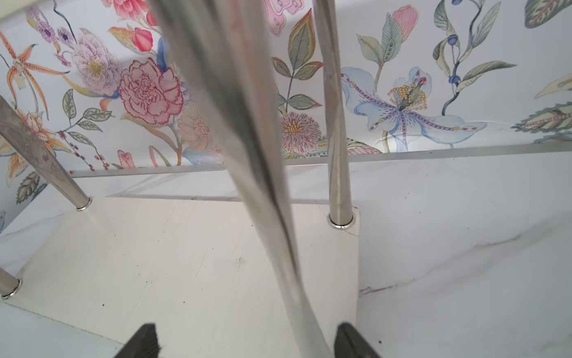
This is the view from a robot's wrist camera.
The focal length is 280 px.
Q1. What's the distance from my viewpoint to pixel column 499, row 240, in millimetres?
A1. 357 millimetres.

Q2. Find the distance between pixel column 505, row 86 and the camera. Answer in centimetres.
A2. 44.5 centimetres.

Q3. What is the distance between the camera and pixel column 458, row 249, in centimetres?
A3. 35.7 centimetres.

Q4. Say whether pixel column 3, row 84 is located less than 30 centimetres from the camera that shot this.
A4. Nope.

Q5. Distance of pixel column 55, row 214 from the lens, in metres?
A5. 0.583 metres.

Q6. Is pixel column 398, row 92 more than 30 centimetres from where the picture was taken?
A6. Yep.

